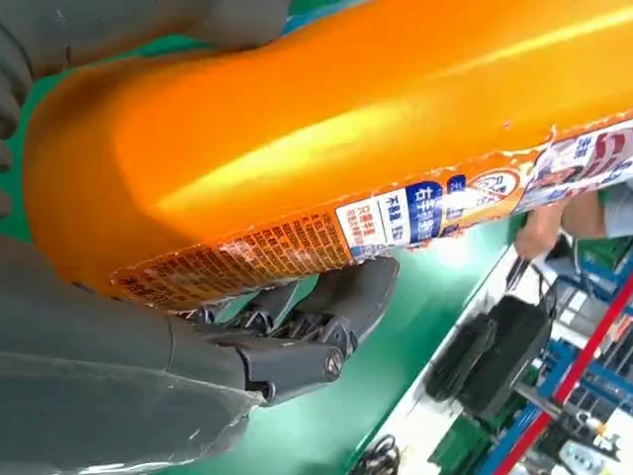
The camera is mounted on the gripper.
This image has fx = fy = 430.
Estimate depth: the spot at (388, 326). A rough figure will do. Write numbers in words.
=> sixty centimetres
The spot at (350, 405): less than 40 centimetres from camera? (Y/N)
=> N
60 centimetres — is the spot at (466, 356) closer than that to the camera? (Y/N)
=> N
